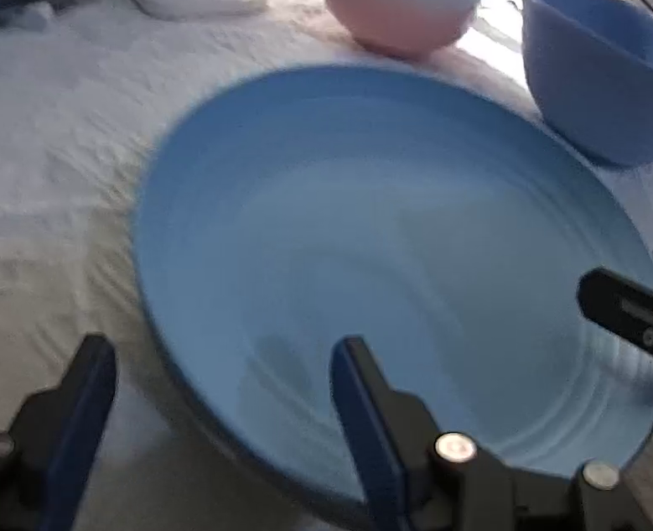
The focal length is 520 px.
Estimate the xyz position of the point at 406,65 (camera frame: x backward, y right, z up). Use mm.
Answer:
(-332, 59, 134)

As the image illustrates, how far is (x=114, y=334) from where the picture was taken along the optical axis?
0.516ft

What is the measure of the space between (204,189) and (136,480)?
9.6 centimetres

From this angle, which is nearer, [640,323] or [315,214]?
[640,323]

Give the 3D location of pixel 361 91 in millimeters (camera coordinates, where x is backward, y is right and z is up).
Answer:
(-215, 17, 75)

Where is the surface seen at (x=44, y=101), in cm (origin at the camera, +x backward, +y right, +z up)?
(-23.3, -14.8, 8.7)

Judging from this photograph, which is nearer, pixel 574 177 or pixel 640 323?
pixel 640 323

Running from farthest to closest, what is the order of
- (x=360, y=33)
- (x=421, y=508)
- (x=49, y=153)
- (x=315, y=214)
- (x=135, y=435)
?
(x=360, y=33)
(x=49, y=153)
(x=315, y=214)
(x=135, y=435)
(x=421, y=508)

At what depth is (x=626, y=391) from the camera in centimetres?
13.8

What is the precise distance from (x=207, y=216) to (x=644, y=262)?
0.17 m

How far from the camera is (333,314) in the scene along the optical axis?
0.16 m

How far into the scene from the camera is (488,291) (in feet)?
0.58

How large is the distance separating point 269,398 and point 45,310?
0.09 meters

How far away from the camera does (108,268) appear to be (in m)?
0.17

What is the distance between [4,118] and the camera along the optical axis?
21.8cm

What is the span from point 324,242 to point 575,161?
11.6cm

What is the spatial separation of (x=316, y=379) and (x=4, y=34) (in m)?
0.32

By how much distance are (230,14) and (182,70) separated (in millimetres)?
100

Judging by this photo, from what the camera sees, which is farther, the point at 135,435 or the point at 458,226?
the point at 458,226

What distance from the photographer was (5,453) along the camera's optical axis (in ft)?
0.22

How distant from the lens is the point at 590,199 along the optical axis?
0.640ft

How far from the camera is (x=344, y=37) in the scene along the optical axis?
35.0 centimetres

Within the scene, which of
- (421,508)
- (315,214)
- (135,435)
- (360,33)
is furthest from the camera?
(360,33)
